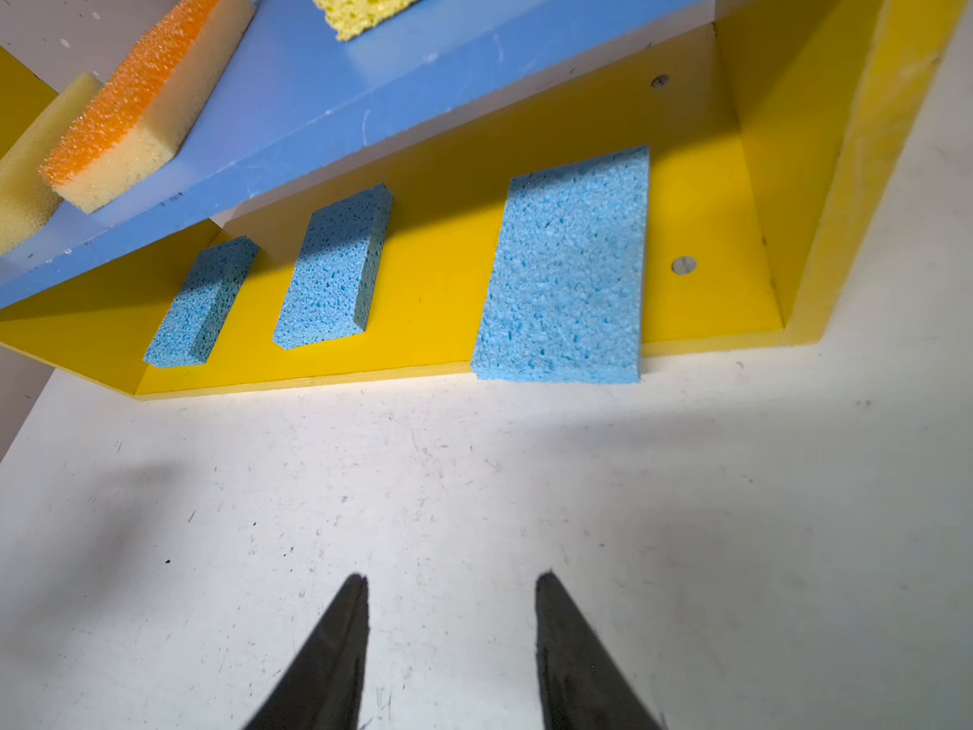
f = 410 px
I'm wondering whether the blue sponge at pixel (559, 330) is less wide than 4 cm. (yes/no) No.
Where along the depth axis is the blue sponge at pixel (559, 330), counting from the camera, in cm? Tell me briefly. 18.8 cm.
